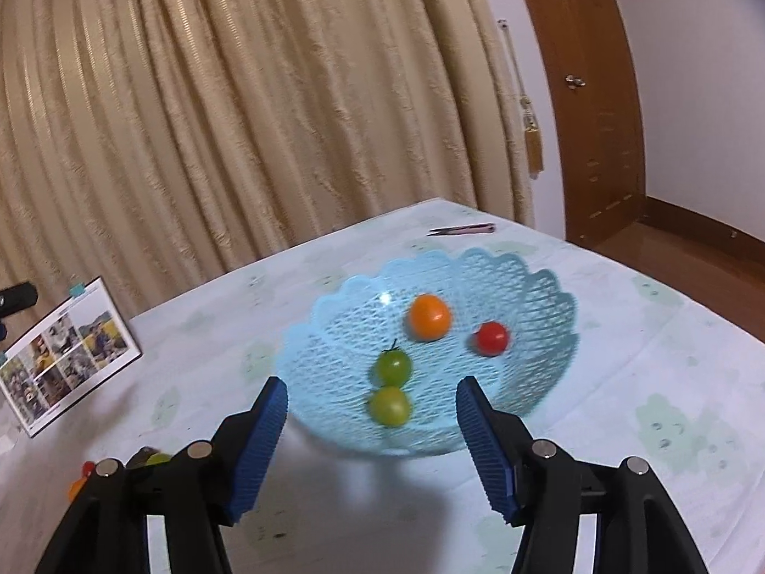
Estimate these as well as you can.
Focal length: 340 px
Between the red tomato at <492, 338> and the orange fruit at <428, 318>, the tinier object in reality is the red tomato.
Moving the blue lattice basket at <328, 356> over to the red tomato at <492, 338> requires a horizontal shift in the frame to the right.
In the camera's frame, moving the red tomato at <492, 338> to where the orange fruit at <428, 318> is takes 44 millimeters to the left, 13 millimeters up and 35 millimeters forward.
